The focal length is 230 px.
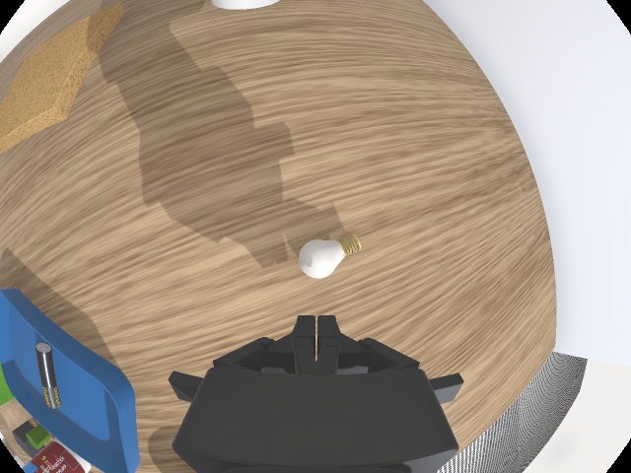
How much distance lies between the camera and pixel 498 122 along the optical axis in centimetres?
21.1

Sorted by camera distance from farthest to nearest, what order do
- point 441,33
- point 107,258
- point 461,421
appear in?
point 441,33 > point 461,421 > point 107,258

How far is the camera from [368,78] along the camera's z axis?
0.17 m

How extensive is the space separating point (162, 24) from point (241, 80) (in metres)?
0.15

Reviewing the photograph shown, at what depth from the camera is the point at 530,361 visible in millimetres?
193

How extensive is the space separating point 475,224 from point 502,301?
91 mm

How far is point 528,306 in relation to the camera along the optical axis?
19.4 cm

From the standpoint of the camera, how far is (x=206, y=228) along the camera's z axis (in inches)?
5.36

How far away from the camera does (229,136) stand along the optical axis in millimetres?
144

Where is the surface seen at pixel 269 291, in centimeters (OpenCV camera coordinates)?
(-2.8, 3.4, 14.0)

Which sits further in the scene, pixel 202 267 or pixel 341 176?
pixel 341 176

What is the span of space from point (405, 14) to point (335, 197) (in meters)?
0.32

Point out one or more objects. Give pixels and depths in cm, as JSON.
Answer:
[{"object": "bulb", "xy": [326, 254], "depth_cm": 12.7}]

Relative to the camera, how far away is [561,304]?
0.20 metres

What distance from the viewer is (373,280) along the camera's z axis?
0.15m

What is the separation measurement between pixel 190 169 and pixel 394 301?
0.17 meters

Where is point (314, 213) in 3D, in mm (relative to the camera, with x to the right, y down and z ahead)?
(-1, -15, 151)
